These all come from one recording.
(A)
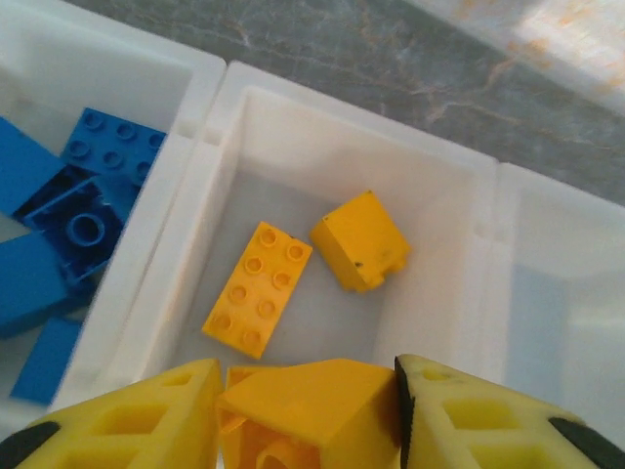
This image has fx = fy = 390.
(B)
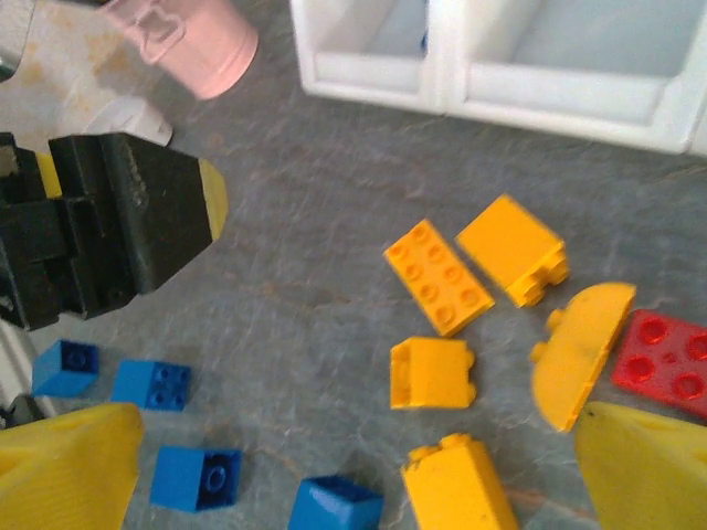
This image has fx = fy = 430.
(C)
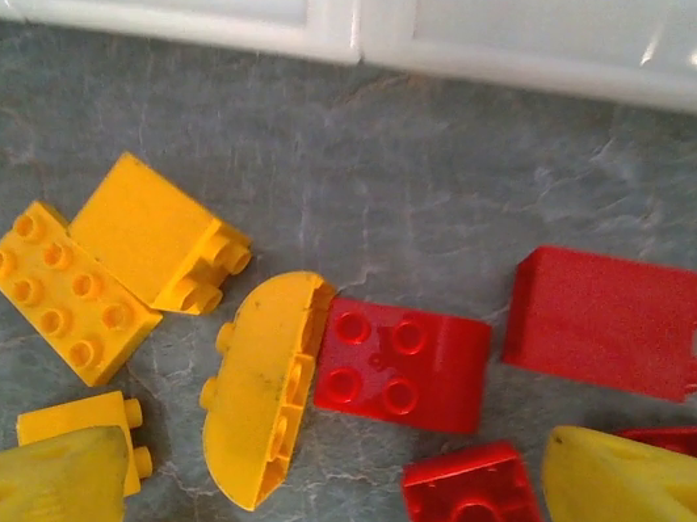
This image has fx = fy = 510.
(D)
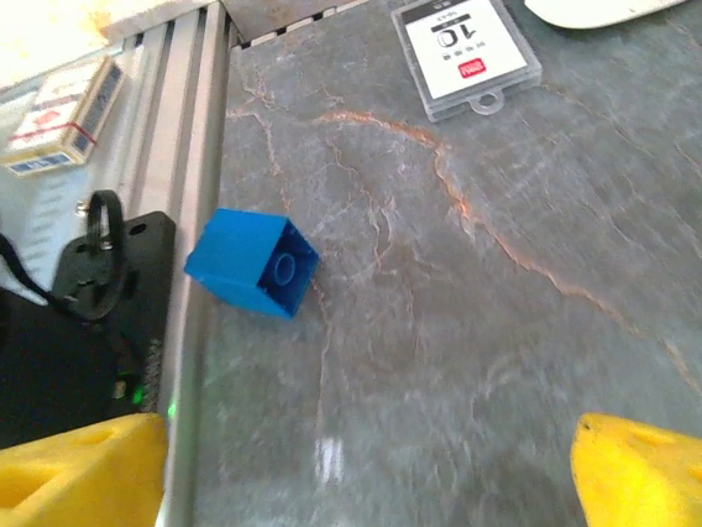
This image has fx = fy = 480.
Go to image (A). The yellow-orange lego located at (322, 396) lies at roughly 7.6 centimetres from the camera.
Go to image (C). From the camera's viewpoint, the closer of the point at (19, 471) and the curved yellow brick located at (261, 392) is the point at (19, 471).
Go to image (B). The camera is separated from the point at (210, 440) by 28.5 centimetres.
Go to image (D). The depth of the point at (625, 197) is 18.0 centimetres.
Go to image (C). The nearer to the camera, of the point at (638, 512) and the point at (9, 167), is the point at (638, 512).
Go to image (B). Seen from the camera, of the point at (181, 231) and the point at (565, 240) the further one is the point at (565, 240).
